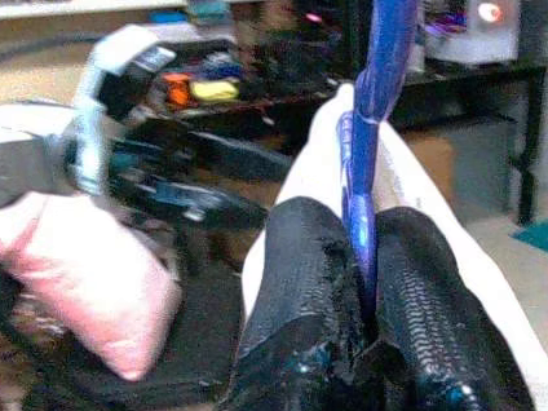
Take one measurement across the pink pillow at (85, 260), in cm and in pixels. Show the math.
Physical span ≈ 18.6 cm
Edges: (45, 305), (120, 223)
Apparent span = √((120 − 45)² + (305 − 223)²) = 111 px
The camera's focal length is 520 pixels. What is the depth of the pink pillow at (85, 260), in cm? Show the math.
Depth = focal length × physical span ÷ apparent span = 520 × 18.6 ÷ 111 = 87.1 cm
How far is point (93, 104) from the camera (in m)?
0.313
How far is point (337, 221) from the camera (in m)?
0.086
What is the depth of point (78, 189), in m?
0.366
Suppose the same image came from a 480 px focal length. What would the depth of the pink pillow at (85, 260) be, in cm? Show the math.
Depth = focal length × physical span ÷ apparent span = 480 × 18.6 ÷ 111 = 80.4 cm
